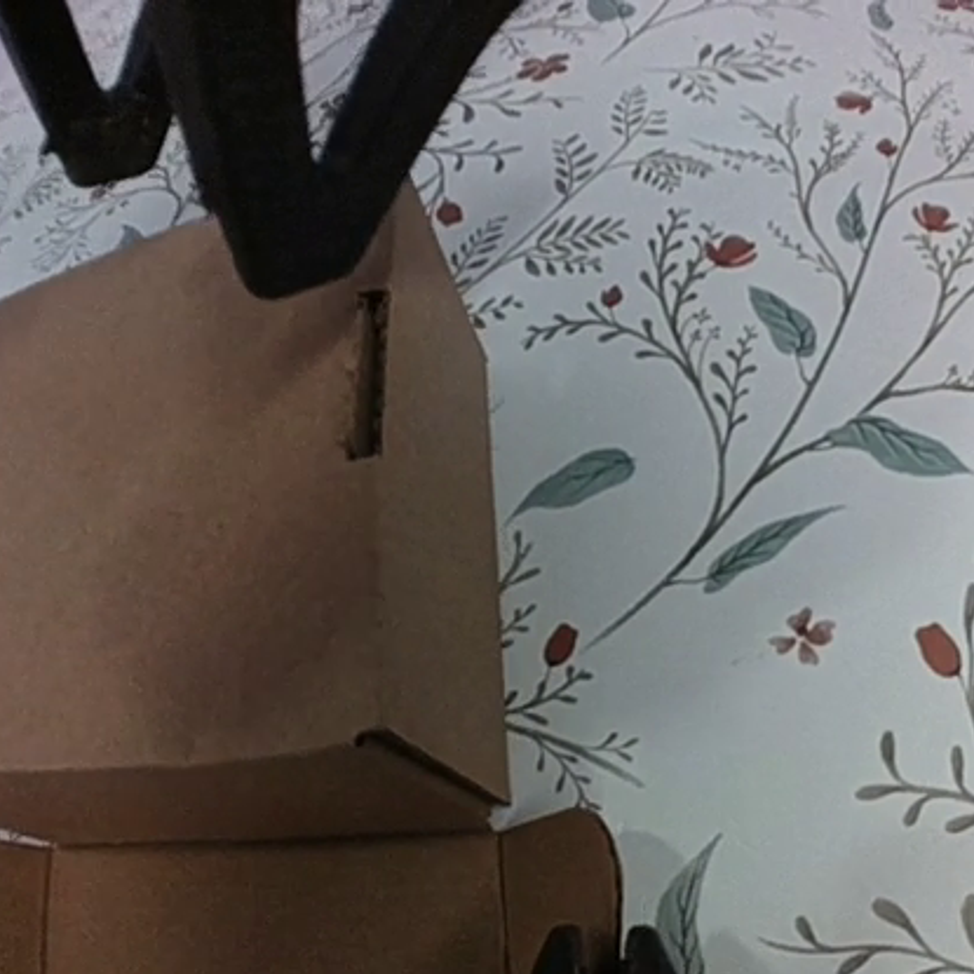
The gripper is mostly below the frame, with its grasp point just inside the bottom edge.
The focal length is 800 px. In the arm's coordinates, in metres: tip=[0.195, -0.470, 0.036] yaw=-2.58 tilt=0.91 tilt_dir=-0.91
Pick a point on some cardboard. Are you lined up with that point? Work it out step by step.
Cardboard: at (181, 597)
Where the gripper would land if lowered vertically: (604, 964)
Offset right in the picture ≈ -0.050 m
Offset up in the picture ≈ 0.041 m
Picture right, in the arm's axes = (cos(yaw), sin(yaw)) = (cos(-2.58), sin(-2.58)) = (-0.846, -0.533)
Picture up, in the arm's axes = (-sin(yaw), cos(yaw)) = (0.533, -0.846)
Move = offset right * picture right + offset up * picture up = -0.050 * (-0.846, -0.533) + 0.041 * (0.533, -0.846) = (0.064, -0.008) m
Goal = tip + move = (0.195, -0.470) + (0.064, -0.008) = (0.259, -0.478) m
Distance to move = sqrt(0.064^2 + (-0.008)^2) = 0.064 m
Lined up (within 0.02 m)? 0.064 >= 0.02, so no
